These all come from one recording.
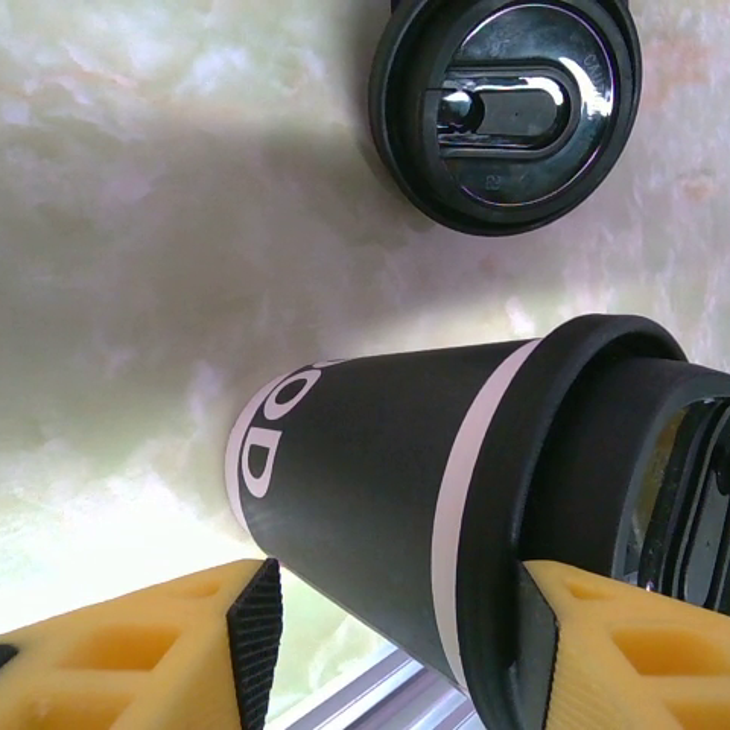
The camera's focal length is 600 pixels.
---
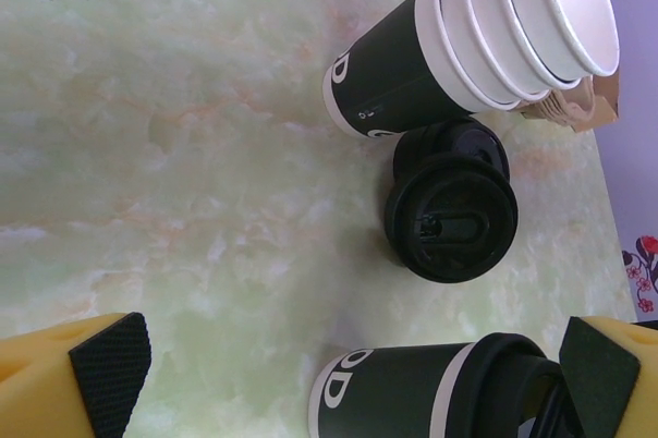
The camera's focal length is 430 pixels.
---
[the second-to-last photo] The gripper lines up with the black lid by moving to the right.
